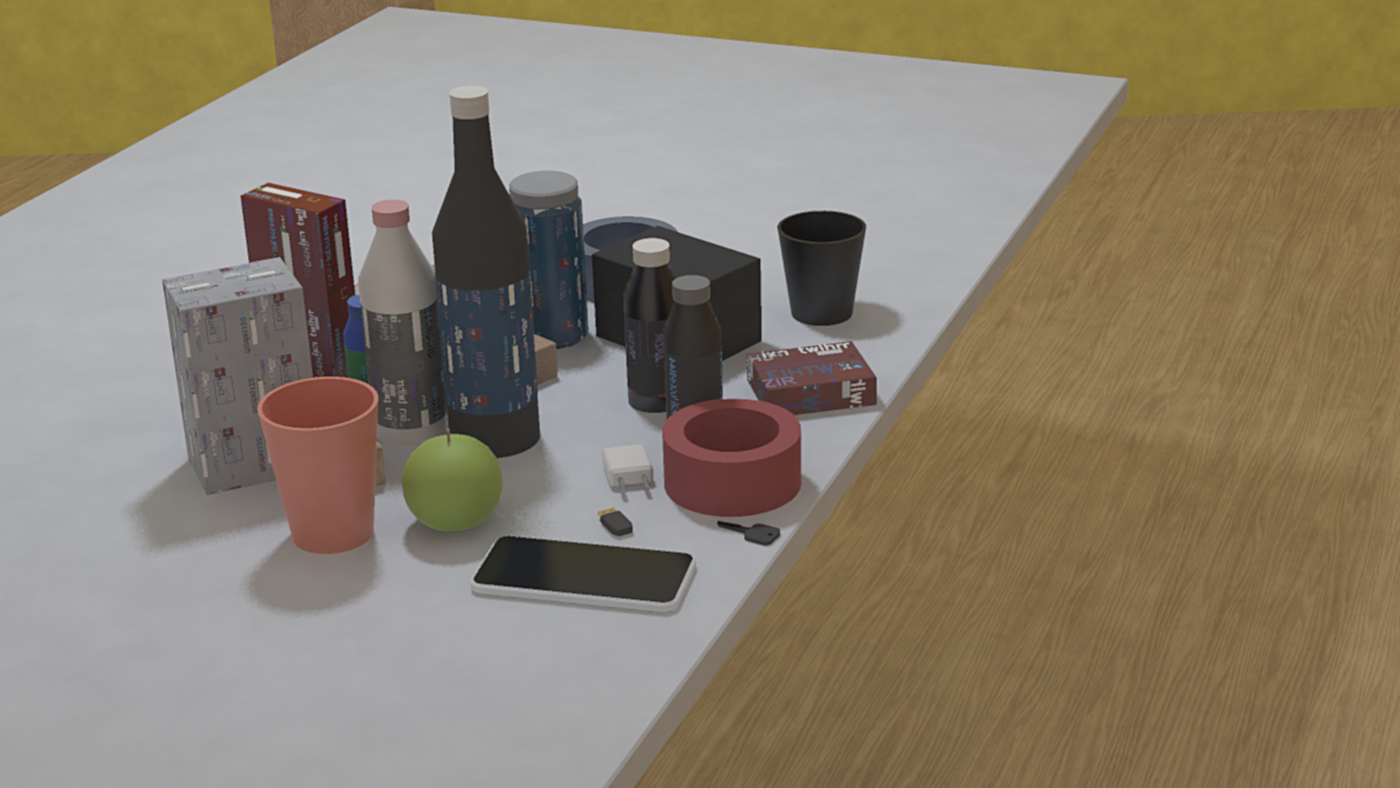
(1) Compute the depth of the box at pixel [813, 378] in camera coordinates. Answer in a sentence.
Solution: The box at pixel [813, 378] is at a depth of 1.83m.
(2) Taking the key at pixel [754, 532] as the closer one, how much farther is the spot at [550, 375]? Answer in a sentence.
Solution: The depth of the spot at [550, 375] exceeds that of the key at pixel [754, 532] by 0.25m.
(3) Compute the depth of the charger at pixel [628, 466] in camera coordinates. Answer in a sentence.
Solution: The camera depth at the charger at pixel [628, 466] is 1.72m.
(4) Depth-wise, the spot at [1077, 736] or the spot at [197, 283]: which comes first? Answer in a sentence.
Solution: In this photo, of the spot at [1077, 736] and the spot at [197, 283], the one closer to the camera is the spot at [197, 283].
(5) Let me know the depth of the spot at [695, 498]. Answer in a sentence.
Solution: The z-distance from the camera to the spot at [695, 498] is 1.68m.
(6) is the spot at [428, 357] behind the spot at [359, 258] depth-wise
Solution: No.
